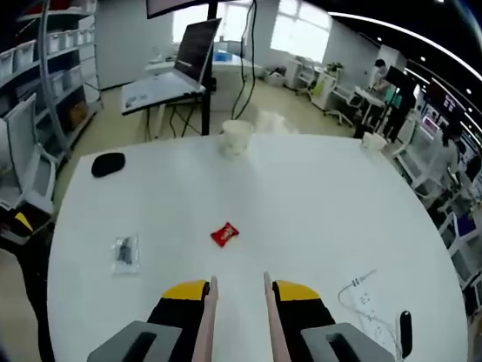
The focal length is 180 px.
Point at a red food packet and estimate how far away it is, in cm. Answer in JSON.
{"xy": [224, 234], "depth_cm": 30.6}
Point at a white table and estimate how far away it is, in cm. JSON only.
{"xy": [308, 207], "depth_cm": 38.9}
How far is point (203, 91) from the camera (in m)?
0.500
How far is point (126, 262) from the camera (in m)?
0.239
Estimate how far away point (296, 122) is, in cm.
257.6
